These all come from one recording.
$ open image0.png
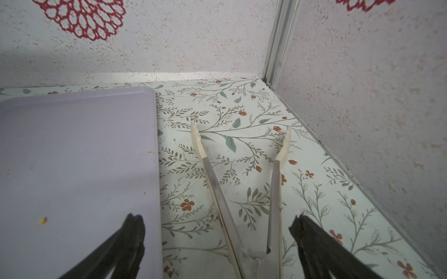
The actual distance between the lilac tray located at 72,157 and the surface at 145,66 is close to 292mm.
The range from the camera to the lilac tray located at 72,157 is 217mm.
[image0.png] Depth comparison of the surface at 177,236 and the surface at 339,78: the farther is the surface at 339,78.
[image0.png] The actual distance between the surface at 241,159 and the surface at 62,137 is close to 278mm.
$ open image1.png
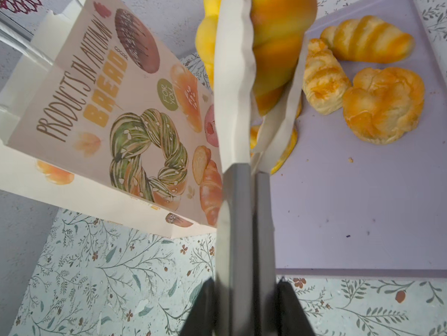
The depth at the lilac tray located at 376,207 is 269mm.
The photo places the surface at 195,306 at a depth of 75mm.
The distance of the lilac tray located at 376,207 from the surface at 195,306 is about 266mm.
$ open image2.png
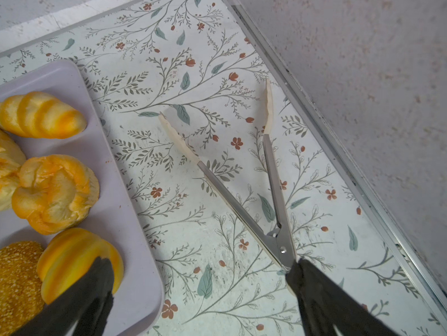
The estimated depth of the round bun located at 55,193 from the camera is 185mm.
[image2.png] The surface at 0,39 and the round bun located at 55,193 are 350mm apart.
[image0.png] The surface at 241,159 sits 237mm from the camera.
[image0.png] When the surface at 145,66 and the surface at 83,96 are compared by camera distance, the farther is the surface at 145,66.
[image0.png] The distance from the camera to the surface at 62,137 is 242mm.
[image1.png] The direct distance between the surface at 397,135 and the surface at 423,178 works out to 50mm.
